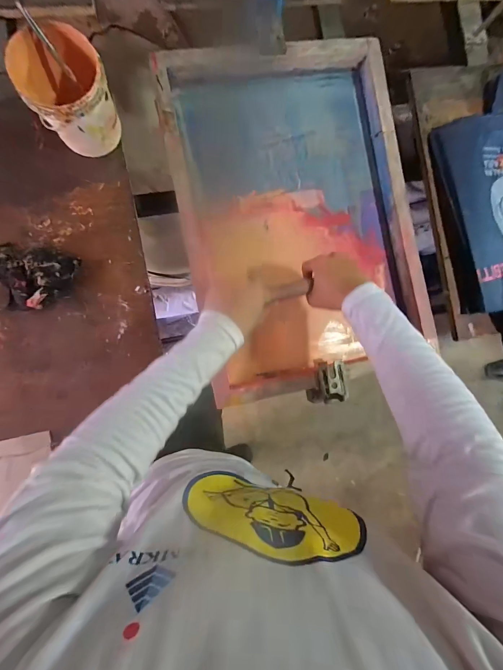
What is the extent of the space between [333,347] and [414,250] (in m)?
0.252

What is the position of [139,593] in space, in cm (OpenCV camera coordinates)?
(-7.6, 17.6, 19.5)

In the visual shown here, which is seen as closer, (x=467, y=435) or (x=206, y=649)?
(x=206, y=649)

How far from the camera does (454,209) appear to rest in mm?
609

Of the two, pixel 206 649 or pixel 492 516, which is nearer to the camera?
pixel 206 649

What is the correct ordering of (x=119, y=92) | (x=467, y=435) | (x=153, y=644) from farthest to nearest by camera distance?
1. (x=119, y=92)
2. (x=467, y=435)
3. (x=153, y=644)

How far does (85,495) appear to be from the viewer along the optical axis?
0.281 m

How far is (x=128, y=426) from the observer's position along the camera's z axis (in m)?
0.324

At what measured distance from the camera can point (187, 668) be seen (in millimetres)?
156

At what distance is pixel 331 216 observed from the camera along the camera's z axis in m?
0.587

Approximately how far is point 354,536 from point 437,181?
2.277ft

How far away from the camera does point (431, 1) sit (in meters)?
0.629

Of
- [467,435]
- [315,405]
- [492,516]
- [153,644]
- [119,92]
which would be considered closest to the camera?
[153,644]

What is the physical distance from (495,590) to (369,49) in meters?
0.862

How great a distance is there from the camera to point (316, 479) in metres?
1.424

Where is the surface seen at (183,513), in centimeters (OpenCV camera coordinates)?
(-7.0, 18.5, 29.5)

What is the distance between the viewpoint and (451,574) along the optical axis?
9.79 inches

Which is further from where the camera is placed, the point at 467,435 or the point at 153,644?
the point at 467,435

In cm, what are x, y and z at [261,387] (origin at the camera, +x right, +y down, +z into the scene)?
(1.8, 9.6, 52.4)

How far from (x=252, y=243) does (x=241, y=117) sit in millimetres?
256

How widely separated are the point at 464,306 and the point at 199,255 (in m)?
0.583

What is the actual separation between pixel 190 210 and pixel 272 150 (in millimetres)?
216

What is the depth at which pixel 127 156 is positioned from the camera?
1.245m
